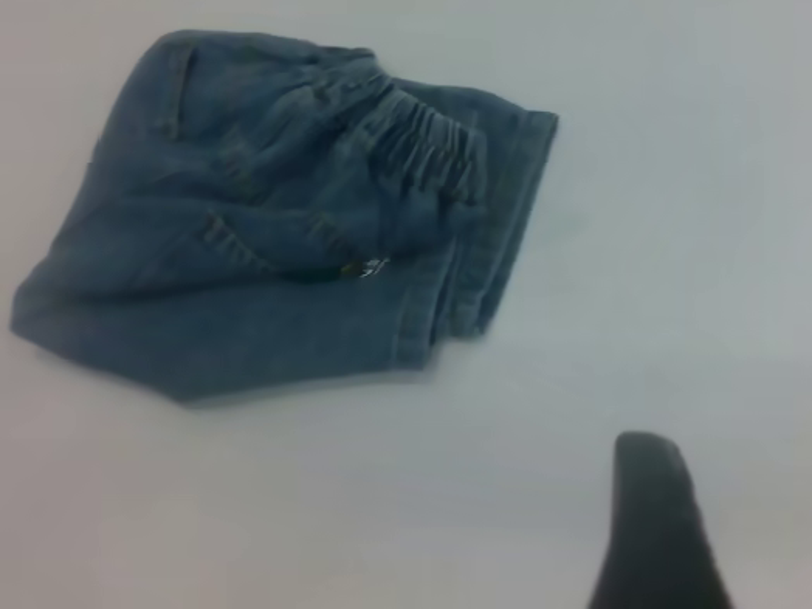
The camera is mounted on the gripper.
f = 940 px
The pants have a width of 258 millimeters.
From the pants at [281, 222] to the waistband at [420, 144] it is 88 millimeters.
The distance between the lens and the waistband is 527 millimeters.
